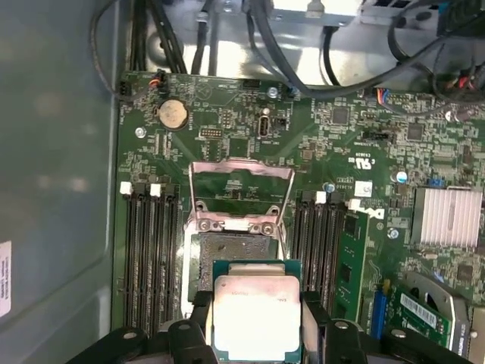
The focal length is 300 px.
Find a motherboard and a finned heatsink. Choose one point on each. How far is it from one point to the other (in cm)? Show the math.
Motherboard: pixel (356, 183), depth: about 22.6 cm
Finned heatsink: pixel (447, 214), depth: about 22.0 cm
Gap across the image: about 6.9 cm
Depth gap = 22.6 - 22.0 = 0.6 cm
Straight-line distance = sqrt(gap across the image^2 + depth gap^2) = sqrt(6.9^2 + 0.6^2) = 6.9 cm
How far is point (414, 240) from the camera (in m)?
0.224
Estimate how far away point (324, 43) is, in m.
0.224
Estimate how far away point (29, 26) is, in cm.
12.3
